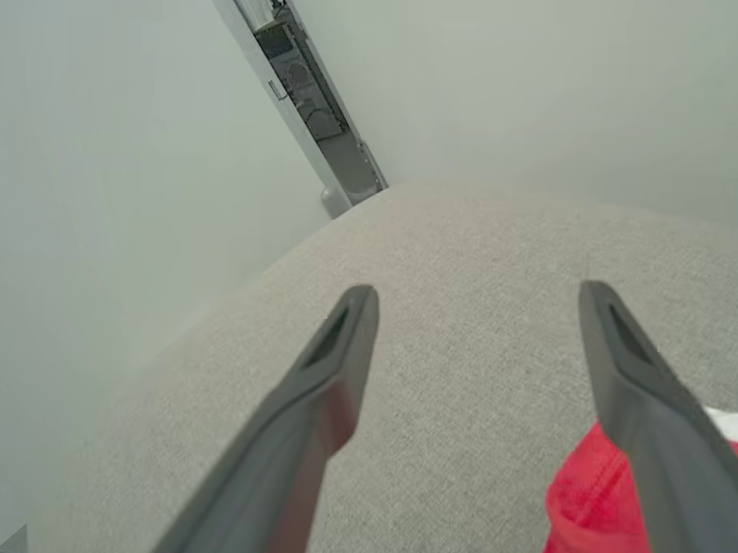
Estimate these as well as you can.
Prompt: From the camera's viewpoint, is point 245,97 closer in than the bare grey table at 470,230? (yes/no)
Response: no

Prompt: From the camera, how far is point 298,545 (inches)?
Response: 2.9

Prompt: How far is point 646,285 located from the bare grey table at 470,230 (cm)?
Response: 17.8

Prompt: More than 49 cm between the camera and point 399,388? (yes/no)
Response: no

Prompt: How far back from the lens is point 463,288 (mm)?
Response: 384

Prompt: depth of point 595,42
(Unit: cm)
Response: 60.9

